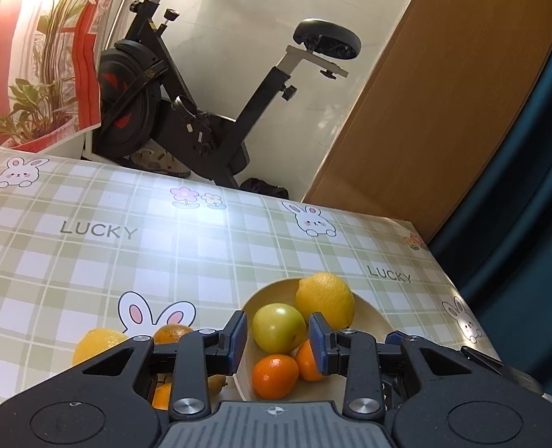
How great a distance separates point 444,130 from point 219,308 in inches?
21.23

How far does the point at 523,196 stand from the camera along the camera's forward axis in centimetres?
45.3

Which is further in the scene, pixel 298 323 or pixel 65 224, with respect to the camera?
pixel 65 224

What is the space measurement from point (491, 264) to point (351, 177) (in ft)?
1.185

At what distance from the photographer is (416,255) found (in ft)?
1.710

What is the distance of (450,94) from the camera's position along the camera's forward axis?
477 millimetres

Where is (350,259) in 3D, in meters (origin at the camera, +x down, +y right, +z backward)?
(0.051, 0.110, -0.428)

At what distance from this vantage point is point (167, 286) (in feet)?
0.899

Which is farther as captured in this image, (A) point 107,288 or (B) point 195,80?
(B) point 195,80

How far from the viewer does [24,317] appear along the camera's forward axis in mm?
179

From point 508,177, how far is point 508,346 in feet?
1.115

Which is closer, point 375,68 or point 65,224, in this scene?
point 65,224

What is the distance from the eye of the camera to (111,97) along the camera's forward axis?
0.967 m

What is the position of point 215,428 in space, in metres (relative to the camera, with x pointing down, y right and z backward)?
(0.039, -0.012, -0.047)

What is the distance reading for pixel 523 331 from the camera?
0.372 meters

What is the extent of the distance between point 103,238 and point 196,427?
0.962ft

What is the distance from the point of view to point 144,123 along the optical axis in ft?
3.296

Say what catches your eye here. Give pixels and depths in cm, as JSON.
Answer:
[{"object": "green fruit", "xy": [278, 327], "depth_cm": 23.6}]
